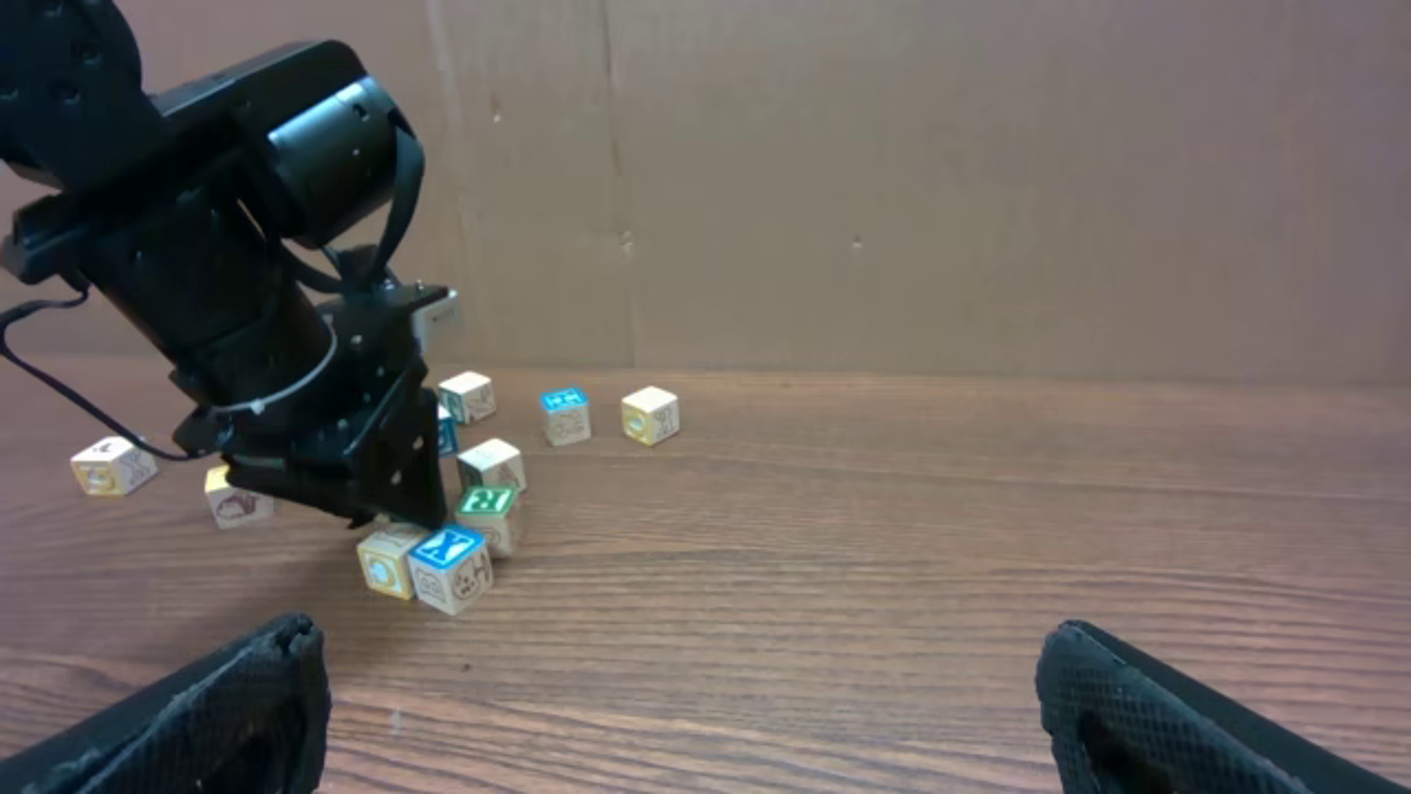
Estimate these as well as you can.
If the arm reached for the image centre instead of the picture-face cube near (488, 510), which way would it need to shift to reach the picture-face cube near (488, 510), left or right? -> left
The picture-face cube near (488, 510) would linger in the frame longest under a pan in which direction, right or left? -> left
